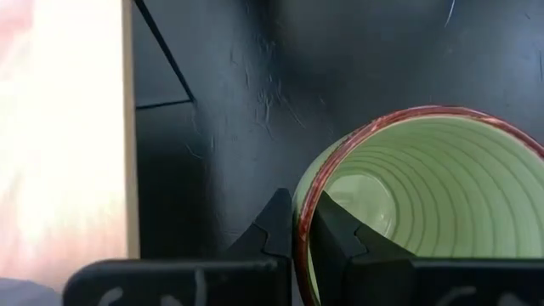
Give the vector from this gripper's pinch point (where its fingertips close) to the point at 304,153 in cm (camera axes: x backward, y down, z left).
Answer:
(-18.4, -2.2, -2.2)

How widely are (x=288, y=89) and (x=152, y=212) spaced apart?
0.642ft

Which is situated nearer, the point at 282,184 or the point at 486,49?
the point at 282,184

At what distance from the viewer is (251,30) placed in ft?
1.077

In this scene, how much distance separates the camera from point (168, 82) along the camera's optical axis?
1.019ft

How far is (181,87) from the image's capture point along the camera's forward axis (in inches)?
12.19

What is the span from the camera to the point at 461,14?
1.110 feet

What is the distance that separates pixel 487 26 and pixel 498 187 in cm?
33.4

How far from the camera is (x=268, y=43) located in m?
0.324

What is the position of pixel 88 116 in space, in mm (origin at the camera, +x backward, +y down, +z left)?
(-150, -22, 102)

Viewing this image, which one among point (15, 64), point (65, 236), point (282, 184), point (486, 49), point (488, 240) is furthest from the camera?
point (486, 49)

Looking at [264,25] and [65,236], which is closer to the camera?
[65,236]

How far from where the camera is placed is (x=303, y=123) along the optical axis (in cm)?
30.2

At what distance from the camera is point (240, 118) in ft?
0.991

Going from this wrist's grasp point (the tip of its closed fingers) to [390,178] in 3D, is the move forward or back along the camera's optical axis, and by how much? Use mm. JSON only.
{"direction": "forward", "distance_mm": 31}

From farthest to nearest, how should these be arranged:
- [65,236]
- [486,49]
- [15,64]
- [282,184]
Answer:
[486,49], [282,184], [15,64], [65,236]

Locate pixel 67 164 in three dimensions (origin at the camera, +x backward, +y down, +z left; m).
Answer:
(-0.143, 0.004, 0.109)

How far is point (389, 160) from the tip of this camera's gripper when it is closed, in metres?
0.052

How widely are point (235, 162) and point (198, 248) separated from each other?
0.093m

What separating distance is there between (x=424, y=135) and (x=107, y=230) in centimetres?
15.2

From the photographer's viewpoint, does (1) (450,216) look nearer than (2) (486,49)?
Yes

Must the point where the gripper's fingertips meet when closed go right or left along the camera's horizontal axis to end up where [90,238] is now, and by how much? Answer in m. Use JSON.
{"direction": "left", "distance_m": 0.101}

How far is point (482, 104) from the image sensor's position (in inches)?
12.20

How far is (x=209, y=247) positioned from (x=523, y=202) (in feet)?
0.794

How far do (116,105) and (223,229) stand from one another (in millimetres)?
164

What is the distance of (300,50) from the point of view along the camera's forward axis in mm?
323

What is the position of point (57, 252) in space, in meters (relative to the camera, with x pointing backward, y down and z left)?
(-0.133, 0.047, 0.106)
